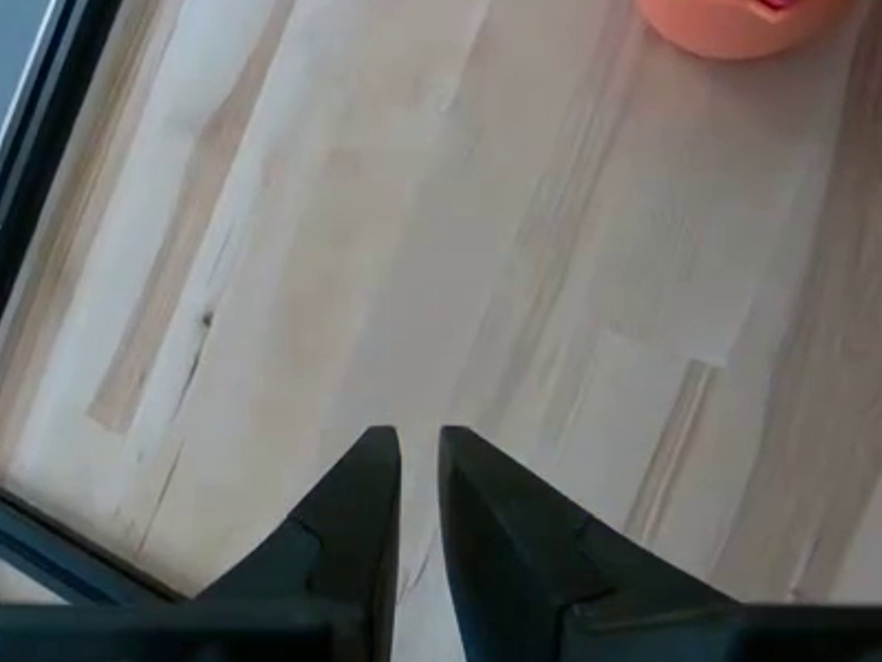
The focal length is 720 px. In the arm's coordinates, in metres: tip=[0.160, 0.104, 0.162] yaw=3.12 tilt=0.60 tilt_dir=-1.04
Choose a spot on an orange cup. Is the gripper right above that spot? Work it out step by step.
Orange cup: at (724, 25)
Where the gripper would land: (544, 454)
Error right in the image: about 0.069 m
Error up in the image: about 0.143 m
Image right, in the arm's axes = (cos(yaw), sin(yaw)) = (cos(3.12), sin(3.12)) = (-1.000, 0.022)
Image up, in the arm's axes = (-sin(yaw), cos(yaw)) = (-0.022, -1.000)
Move = error right * image right + error up * image up = 0.069 * (-1.000, 0.022) + 0.143 * (-0.022, -1.000) = (-0.072, -0.141) m
Target = tip + move = (0.160, 0.104) + (-0.072, -0.141) = (0.088, -0.037) m
Distance to move = sqrt((-0.072)^2 + (-0.141)^2) = 0.158 m
Lined up (within 0.02 m)? 0.158 >= 0.02, so no
